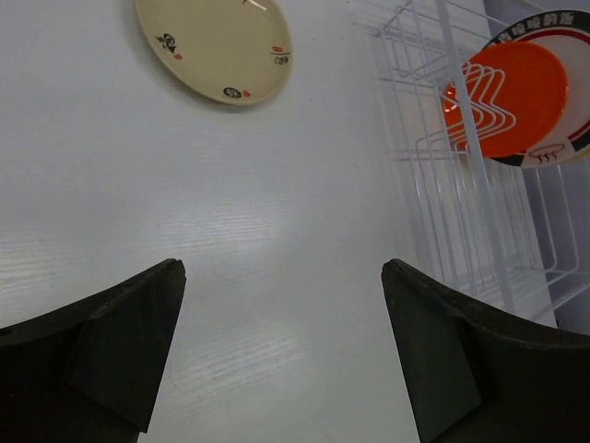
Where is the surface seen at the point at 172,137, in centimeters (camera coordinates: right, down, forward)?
(-10.4, -7.4, 29.9)

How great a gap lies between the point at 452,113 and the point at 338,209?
0.897ft

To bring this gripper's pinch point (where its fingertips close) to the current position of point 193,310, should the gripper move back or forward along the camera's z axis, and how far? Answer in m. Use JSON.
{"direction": "forward", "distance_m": 0.137}

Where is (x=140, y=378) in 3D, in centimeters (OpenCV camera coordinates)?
(-4.8, 4.7, 11.0)

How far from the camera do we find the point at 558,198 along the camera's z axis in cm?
66.7

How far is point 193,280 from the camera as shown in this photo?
0.290m

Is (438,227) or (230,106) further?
(438,227)

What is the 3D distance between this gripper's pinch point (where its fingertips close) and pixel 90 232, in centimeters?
17.6

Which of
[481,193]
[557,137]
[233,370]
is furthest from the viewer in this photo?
[557,137]

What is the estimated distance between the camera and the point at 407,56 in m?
0.496

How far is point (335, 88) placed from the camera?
41.8cm

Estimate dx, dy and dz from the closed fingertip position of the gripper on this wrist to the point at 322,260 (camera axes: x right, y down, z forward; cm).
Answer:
(3.1, 1.8, 21.7)

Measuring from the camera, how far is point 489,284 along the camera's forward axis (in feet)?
1.759

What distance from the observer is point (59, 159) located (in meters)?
0.250

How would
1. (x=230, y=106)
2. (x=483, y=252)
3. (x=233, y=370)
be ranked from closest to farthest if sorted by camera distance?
(x=233, y=370) → (x=230, y=106) → (x=483, y=252)

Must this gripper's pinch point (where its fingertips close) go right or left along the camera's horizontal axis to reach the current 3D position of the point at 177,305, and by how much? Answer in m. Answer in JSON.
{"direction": "left", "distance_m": 0.042}

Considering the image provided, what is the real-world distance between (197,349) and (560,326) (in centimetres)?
72.2

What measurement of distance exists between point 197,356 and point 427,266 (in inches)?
12.11

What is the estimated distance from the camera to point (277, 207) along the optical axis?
346 millimetres

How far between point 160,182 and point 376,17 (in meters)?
0.385

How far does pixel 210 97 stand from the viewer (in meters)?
0.310

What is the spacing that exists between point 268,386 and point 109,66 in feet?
0.957

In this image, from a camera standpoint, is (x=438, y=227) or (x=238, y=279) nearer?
(x=238, y=279)

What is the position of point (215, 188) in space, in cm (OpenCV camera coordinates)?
(-7.2, -3.3, 31.3)

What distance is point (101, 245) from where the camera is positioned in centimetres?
25.7

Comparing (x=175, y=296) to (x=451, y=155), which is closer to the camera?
(x=175, y=296)

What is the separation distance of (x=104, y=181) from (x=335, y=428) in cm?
29.9
